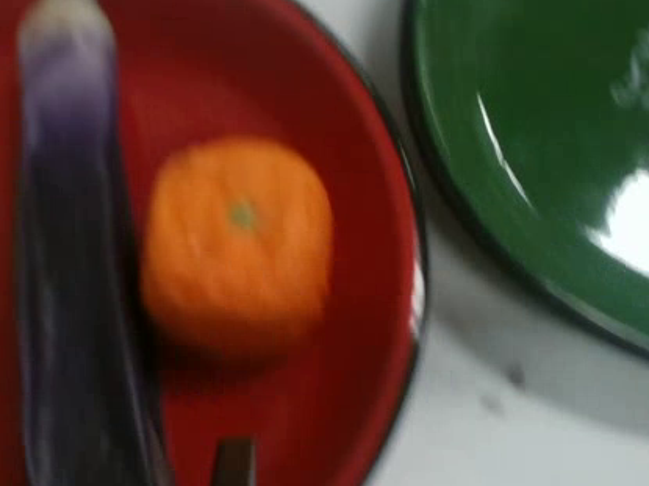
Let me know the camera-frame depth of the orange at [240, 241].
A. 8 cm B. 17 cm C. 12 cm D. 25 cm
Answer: D
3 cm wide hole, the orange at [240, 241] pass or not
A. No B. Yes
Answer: A
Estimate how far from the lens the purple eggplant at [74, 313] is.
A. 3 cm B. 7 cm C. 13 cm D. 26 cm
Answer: D
